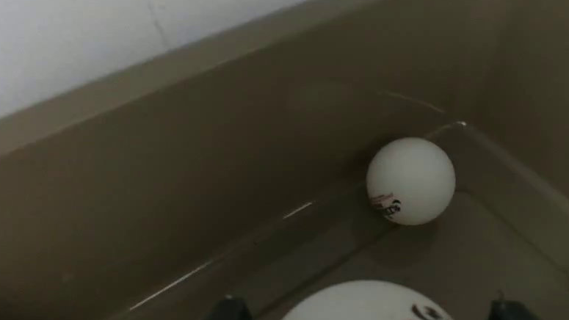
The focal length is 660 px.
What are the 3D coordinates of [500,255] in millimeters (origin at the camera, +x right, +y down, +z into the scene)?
(98, 43, 291)

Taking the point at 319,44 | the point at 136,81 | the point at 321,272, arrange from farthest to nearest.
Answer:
1. the point at 321,272
2. the point at 319,44
3. the point at 136,81

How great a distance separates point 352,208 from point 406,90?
0.06 m

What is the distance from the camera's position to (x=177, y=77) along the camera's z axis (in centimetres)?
22.1

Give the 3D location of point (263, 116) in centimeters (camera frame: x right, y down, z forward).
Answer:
(-0.8, -1.6, 25.2)

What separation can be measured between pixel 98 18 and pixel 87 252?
7.9 centimetres

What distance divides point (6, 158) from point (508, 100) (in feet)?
0.78

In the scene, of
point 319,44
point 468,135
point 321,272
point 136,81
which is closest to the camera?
point 136,81

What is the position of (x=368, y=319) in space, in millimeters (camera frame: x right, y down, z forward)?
(15, 28, 113)

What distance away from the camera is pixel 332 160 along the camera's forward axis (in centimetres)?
29.8

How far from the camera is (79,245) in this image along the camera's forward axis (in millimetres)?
232

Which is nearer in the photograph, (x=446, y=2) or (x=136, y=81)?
(x=136, y=81)

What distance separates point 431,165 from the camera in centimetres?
27.6

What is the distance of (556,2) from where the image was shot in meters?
0.29

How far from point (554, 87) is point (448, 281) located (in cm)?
11.0

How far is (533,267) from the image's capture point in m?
0.29

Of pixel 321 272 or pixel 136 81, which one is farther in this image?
pixel 321 272

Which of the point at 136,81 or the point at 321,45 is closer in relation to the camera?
the point at 136,81

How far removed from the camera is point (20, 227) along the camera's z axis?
0.696 feet

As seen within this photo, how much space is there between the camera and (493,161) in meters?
0.33

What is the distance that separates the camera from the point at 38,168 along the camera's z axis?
0.20 meters

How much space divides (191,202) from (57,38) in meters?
0.07

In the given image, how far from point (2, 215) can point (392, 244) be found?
0.519 feet
